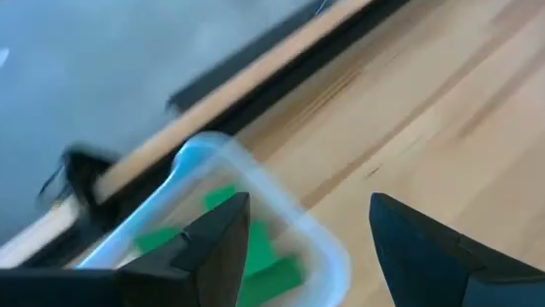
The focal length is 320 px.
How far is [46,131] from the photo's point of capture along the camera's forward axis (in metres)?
1.221

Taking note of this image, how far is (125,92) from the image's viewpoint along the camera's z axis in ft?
4.070

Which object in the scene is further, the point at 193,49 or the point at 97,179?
the point at 193,49

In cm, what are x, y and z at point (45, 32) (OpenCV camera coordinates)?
(-90.1, -48.0, 129.3)

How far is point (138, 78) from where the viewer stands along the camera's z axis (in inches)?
49.20

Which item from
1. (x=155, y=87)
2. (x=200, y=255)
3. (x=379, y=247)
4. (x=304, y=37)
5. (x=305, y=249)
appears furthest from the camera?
(x=155, y=87)

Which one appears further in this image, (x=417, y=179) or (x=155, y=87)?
(x=155, y=87)

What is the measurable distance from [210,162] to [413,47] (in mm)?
228

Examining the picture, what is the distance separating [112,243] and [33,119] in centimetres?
125.0

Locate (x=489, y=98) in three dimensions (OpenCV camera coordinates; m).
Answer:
(0.213, -0.054, 0.300)

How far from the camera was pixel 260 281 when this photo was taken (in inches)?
10.01

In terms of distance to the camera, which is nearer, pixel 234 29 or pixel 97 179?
pixel 97 179

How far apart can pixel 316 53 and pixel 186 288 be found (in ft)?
0.932

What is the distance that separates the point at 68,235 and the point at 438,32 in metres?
0.389

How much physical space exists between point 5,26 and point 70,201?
1450mm

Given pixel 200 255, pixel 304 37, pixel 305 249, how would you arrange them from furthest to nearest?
pixel 304 37 → pixel 305 249 → pixel 200 255

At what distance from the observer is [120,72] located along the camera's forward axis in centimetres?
125.7

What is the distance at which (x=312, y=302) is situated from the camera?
26.7cm

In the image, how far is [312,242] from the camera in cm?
27.6

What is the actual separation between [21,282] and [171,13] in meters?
1.445

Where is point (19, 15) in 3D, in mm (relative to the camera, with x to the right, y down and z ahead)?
(-1014, -555, 1309)

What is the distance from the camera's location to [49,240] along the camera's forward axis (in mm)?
265

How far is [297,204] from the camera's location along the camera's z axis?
283mm
